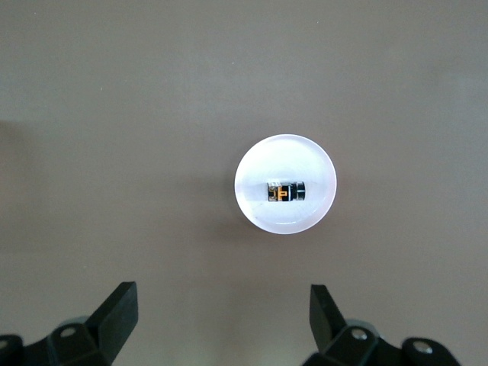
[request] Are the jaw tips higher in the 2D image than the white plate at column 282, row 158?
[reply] no
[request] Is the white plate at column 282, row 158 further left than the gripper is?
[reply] no
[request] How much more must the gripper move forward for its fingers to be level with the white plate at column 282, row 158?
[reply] approximately 39.0 centimeters
